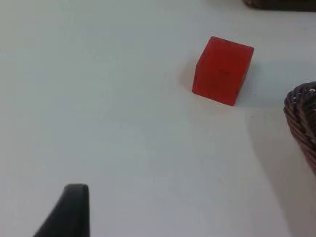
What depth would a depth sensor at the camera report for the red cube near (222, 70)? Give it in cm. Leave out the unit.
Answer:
47.0
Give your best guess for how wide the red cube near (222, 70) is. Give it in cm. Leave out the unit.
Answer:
5.2
